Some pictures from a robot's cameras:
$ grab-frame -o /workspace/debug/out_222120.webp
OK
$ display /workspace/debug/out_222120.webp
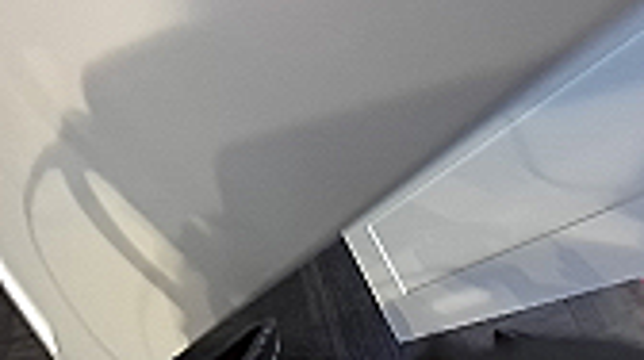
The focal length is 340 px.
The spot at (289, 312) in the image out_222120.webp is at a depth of 87.0 centimeters.
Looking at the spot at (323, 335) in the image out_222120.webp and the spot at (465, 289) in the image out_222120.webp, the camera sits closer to the spot at (465, 289) in the image out_222120.webp.
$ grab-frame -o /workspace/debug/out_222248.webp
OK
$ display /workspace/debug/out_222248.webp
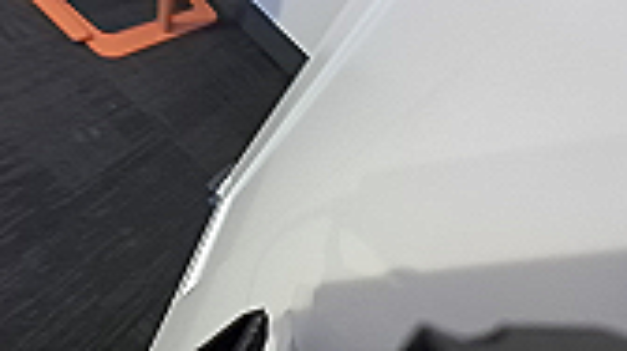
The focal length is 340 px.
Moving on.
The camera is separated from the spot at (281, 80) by 107.9 centimeters.
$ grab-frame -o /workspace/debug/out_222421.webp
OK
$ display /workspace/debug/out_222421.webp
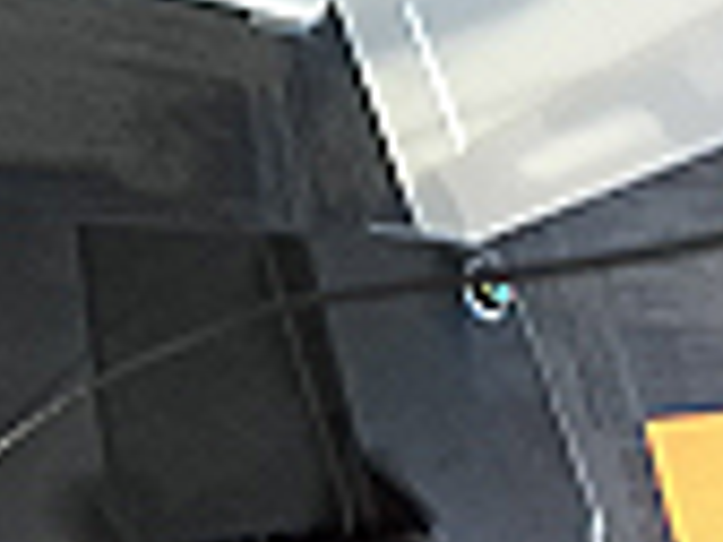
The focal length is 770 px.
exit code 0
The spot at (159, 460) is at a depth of 48.4 centimeters.
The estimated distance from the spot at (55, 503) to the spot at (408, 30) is 73.4 centimeters.
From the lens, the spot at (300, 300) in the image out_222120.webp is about 90.3 centimeters away.
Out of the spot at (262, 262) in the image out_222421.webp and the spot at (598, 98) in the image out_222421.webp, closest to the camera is the spot at (262, 262) in the image out_222421.webp.
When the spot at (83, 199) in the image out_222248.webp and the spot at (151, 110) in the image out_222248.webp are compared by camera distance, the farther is the spot at (151, 110) in the image out_222248.webp.
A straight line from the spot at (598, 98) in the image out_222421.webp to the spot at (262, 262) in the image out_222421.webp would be 38.5 centimeters long.
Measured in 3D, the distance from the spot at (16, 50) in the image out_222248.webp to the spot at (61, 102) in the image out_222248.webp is 15.0 centimeters.
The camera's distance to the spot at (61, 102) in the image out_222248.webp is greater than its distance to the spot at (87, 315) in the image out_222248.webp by 12.3 centimeters.
